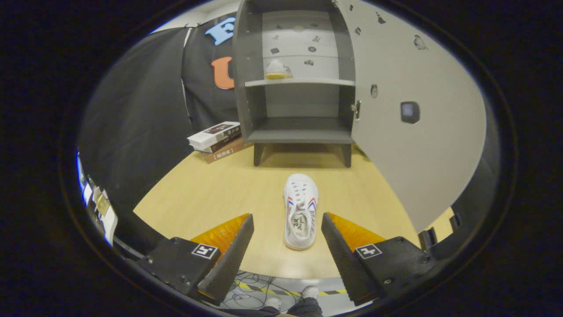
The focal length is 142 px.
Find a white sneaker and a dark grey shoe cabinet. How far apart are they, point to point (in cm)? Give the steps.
White sneaker: pixel (301, 211), depth ≈ 27.6 cm
Dark grey shoe cabinet: pixel (300, 79), depth ≈ 36.4 cm
Gap in the image plane ≈ 40.6 cm
Depth gap = 36.4 − 27.6 = 8.8 cm
Distance = √(gap in the image plane² + depth gap²) = √(40.6² + 8.8²) = 41.5 cm
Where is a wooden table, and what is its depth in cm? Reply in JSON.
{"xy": [207, 194], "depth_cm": 40.1}
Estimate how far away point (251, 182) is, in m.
0.46
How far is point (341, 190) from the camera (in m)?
0.40
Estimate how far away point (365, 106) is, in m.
0.31
